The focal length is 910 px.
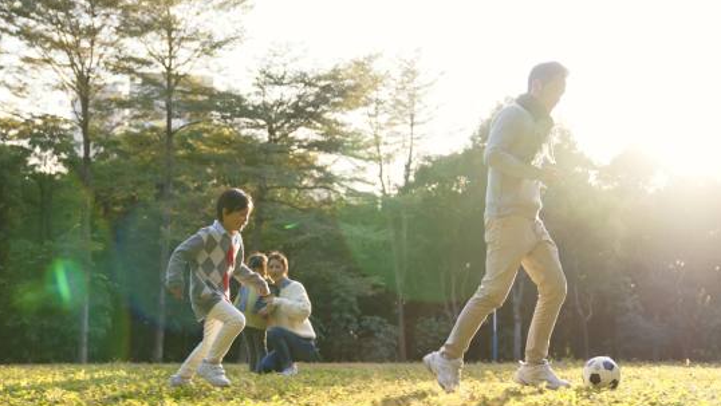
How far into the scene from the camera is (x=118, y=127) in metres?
33.5

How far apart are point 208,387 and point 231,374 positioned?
342cm

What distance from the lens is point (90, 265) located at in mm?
30395

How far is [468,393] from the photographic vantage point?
7231mm

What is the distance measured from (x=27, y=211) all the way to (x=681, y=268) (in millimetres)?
30032

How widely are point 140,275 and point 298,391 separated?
101 feet

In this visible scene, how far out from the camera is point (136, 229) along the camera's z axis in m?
37.7

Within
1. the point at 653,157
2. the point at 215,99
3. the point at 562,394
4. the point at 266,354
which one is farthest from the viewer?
the point at 653,157

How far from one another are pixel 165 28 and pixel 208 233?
23.2m

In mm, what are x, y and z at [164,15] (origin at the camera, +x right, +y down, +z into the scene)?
(-6374, -6094, 29804)

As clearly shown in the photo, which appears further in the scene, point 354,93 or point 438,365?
point 354,93

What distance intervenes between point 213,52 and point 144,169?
4895 millimetres

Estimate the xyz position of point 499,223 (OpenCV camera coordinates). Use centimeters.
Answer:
(114, 16, 744)

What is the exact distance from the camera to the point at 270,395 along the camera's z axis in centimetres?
736

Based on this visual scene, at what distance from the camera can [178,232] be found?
106 ft

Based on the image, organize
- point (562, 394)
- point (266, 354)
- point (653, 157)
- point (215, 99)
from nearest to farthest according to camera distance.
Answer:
1. point (562, 394)
2. point (266, 354)
3. point (215, 99)
4. point (653, 157)

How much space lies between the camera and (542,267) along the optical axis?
7534mm

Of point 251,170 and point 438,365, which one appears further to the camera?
point 251,170

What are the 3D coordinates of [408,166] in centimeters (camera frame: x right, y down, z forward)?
(207, -157, 3957)

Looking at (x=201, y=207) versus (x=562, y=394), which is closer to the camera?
(x=562, y=394)

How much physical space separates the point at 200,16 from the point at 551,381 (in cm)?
2489

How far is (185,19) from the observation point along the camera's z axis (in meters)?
30.1

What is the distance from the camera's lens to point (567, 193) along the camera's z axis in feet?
125
